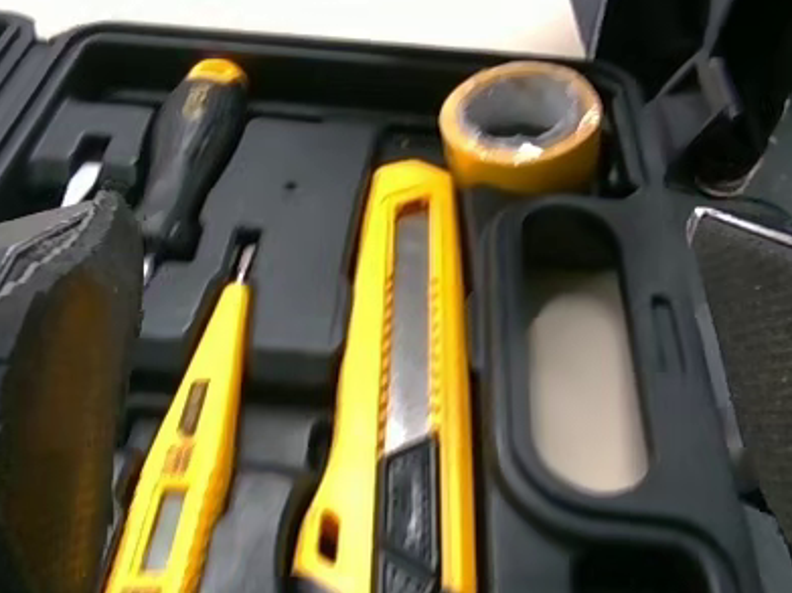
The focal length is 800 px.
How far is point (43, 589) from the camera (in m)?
0.07
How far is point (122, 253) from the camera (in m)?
0.09
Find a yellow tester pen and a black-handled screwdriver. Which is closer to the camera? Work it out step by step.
Yellow tester pen: at (385, 559), depth ≈ 15.7 cm
Black-handled screwdriver: at (197, 128), depth ≈ 23.9 cm
Depths: 15.7 < 23.9
Answer: yellow tester pen
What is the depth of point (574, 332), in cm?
20.4
